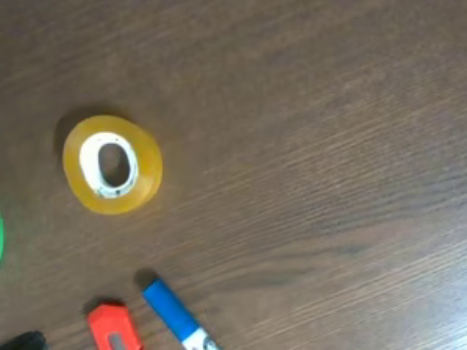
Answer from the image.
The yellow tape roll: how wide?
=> 6 cm.
